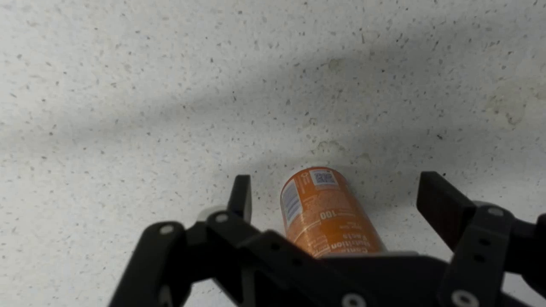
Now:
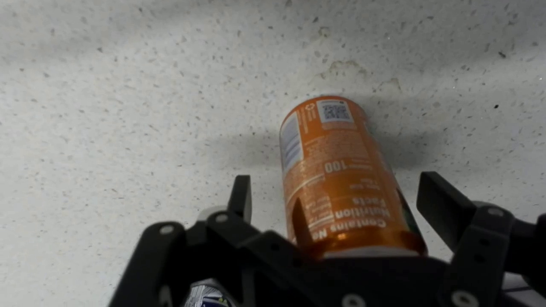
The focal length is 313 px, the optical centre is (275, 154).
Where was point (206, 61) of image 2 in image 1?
[226, 141]
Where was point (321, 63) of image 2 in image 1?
[311, 143]
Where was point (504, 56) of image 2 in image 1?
[441, 138]
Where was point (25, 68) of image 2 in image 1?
[87, 147]
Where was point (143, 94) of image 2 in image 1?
[175, 167]
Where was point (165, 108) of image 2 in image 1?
[190, 178]
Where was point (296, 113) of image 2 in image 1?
[293, 180]
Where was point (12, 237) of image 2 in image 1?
[23, 305]
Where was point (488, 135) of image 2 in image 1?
hidden
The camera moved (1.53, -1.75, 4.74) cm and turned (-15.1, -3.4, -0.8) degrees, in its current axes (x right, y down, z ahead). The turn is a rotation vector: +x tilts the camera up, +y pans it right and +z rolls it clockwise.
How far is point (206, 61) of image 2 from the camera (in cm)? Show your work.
In image 1: (226, 141)
Lens distortion: small
Corrected for the turn = (226, 141) rotated by (15.1, 3.4, 0.8) degrees = (244, 55)
Shift in x = 244 - 206 = 38 px
Pixels from centre = 244 - 275 = -31 px
Depth = (focal length × move right - pixels from centre × move ahead) / shift = (313 × 1.53 - (-31) × 4.74) / 38 = (478.89 - (-146.94)) / 38 = 625.83 / 38 = 16.5 cm
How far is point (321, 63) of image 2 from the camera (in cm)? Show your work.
In image 1: (311, 143)
Lens distortion: small
Corrected for the turn = (311, 143) rotated by (15.1, 3.4, 0.8) degrees = (333, 58)
Shift in x = 333 - 321 = 12 px
Pixels from centre = 333 - 275 = 58 px
Depth = (focal length × move right - pixels from centre × move ahead) / shift = (313 × 1.53 - 58 × 4.74) / 12 = (478.89 - 274.92) / 12 = 203.97 / 12 = 17.0 cm
